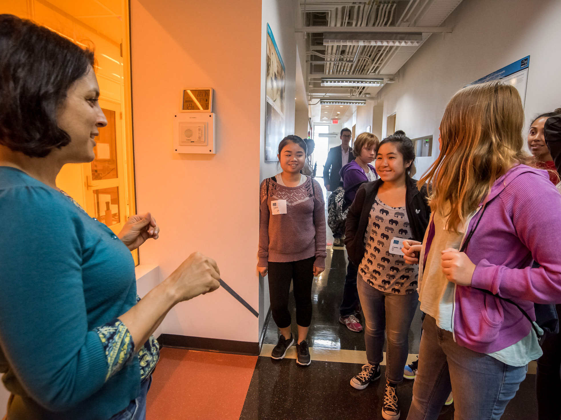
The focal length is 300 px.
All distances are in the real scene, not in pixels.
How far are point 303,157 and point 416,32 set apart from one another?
4.68 metres

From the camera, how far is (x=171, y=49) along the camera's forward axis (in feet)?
7.01

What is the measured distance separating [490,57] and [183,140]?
3.98m

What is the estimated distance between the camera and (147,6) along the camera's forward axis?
2.11 metres

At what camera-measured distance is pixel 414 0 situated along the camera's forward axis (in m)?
4.68

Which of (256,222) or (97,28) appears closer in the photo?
(256,222)

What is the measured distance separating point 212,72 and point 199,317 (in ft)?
6.00

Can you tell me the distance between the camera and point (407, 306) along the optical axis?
1.70 meters

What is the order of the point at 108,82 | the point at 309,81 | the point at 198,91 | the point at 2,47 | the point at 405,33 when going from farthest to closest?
the point at 309,81
the point at 405,33
the point at 108,82
the point at 198,91
the point at 2,47

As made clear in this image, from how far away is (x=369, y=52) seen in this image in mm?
7131

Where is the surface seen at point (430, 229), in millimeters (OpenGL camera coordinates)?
(582, -76, -1169)

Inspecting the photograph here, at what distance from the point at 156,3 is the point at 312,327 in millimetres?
2855

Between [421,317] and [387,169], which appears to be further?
[421,317]

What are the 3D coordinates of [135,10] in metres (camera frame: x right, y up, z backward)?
(-1.02, 1.41, -2.13)

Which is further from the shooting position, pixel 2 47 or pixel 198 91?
pixel 198 91

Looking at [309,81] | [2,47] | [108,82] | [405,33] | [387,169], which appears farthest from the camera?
[309,81]

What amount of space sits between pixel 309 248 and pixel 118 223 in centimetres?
178

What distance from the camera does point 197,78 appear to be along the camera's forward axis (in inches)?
84.4

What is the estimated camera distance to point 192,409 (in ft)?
5.94

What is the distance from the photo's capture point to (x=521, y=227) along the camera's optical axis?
847 mm

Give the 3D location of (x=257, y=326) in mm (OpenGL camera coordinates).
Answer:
(-179, -890, -2308)

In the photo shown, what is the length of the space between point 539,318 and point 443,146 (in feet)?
2.08

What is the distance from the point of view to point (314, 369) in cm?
220
